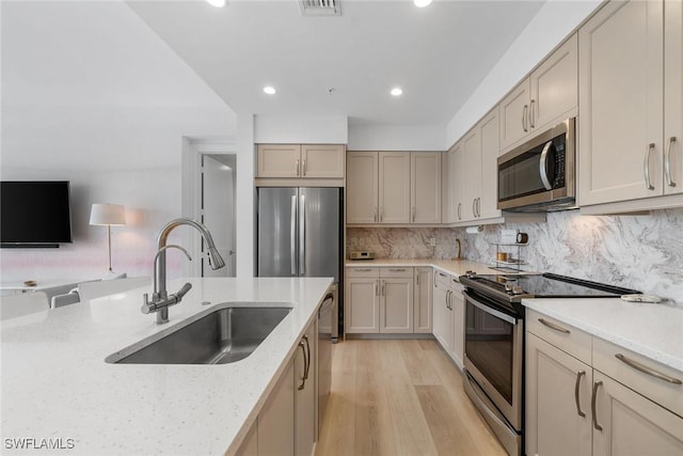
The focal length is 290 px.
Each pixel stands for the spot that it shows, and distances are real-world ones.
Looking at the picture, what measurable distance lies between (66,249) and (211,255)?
4436mm

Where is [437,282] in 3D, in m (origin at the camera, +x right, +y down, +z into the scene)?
(1.07, 0.61, 3.26)

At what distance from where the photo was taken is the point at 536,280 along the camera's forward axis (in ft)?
6.67

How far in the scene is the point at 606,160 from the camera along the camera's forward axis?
1334 mm

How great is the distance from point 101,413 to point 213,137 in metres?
4.06

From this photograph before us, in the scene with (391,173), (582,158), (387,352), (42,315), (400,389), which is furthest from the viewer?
(391,173)

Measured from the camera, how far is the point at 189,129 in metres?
3.99

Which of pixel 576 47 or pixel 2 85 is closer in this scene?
pixel 576 47

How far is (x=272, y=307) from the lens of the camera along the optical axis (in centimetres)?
146

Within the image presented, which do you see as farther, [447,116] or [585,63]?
[447,116]

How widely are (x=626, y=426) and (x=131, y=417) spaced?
1.46 metres

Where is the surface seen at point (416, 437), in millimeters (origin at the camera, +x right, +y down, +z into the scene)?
(471, 1310, 1821)

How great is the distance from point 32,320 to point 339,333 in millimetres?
2722

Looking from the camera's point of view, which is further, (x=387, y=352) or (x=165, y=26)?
(x=387, y=352)

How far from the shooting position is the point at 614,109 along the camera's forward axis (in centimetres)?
129

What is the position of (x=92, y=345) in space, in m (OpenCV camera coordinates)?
(-0.77, 0.36, 0.89)

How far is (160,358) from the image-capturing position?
104 centimetres

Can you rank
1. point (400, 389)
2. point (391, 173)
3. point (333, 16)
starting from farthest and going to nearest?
point (391, 173) → point (400, 389) → point (333, 16)

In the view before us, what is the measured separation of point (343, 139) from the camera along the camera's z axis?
3.50m

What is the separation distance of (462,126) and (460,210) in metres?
0.92

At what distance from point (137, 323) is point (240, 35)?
1.96 meters

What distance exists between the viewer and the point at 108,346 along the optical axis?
89cm

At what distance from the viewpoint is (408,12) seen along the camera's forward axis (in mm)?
1816
